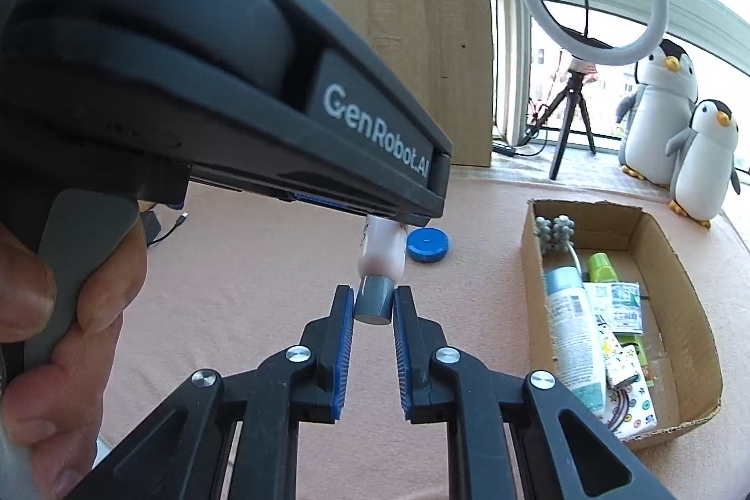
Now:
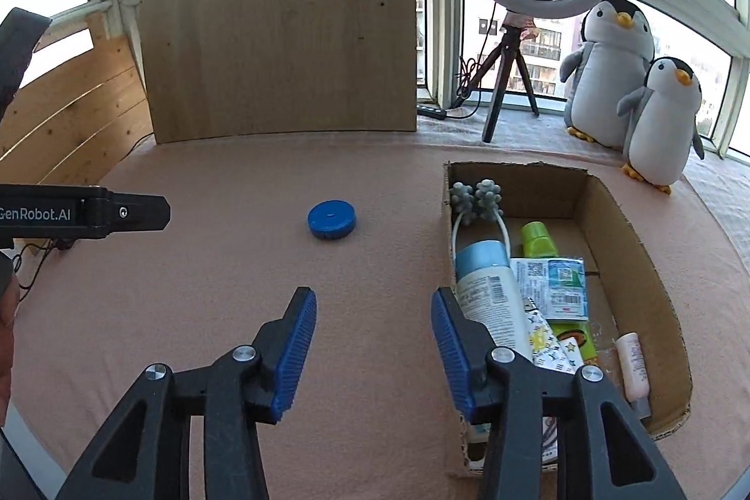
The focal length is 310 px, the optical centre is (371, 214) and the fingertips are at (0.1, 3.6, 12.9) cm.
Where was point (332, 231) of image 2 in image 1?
[429, 255]
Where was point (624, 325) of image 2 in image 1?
[668, 340]
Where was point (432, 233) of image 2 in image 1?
[514, 260]
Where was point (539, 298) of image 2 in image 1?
[605, 315]
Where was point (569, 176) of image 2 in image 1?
[627, 213]
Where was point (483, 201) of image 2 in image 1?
[559, 234]
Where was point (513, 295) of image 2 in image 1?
[589, 311]
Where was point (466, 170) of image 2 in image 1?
[546, 206]
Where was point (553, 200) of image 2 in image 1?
[613, 234]
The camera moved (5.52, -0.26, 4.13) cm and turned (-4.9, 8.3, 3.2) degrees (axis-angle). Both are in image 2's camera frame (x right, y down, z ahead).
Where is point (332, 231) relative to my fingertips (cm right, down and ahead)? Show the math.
In image 1: (429, 255)
Lens distortion: small
With the camera's turn undone = (429, 255) rotated by (4.9, -8.3, -3.2) degrees = (385, 226)
Disparity in x = 385 - 332 = 53 px
Pixels from centre = 385 - 371 = 14 px
Depth = (focal length · move right - pixels from centre · move ahead) / disparity = (310 · 5.52 - 14 · 4.13) / 53 = (1711.2 - 57.82) / 53 = 1653.38 / 53 = 31.2 cm
Right of the camera = (x - centre x) · depth / focal length = (332 - 371) · 31.2 / 310 = -3.9 cm
Down from the camera = (y - centre y) · depth / focal length = (231 - 214) · 31.2 / 310 = 1.7 cm
From the fingertips = (right, down, depth) - fingertips = (-3.9, 1.7, 31.2) - (0.1, 3.6, 12.9) = (-4.0, -1.9, 18.3) cm
If I closed now, would that point be between the fingertips? no
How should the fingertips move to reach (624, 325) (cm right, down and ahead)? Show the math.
In image 1: (668, 340)
Lens distortion: too large to triangulate
Depth ≈ 18.7 cm
Right of the camera ≈ 21.7 cm
Down from the camera ≈ 9.5 cm
From the fingertips = (right, down, depth) - fingertips = (21.7, 9.5, 18.7) - (0.1, 3.6, 12.9) = (21.6, 5.9, 5.8) cm
If I closed now, would that point be between the fingertips? no
